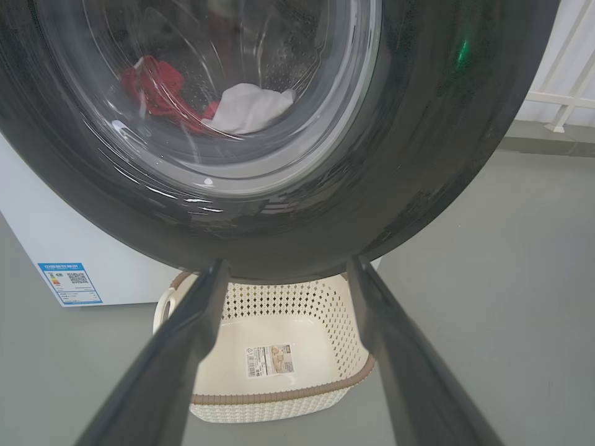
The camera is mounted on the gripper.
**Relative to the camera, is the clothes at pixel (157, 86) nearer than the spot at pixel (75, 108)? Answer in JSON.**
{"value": false}

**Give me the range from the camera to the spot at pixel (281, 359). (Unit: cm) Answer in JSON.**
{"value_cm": 51.1}

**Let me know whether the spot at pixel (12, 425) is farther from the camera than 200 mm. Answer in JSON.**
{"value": true}

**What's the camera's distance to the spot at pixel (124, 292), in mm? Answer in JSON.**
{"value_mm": 522}

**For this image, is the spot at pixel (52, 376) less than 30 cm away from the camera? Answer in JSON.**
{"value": false}

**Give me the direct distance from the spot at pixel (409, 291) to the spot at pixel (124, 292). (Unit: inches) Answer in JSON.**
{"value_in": 22.2}

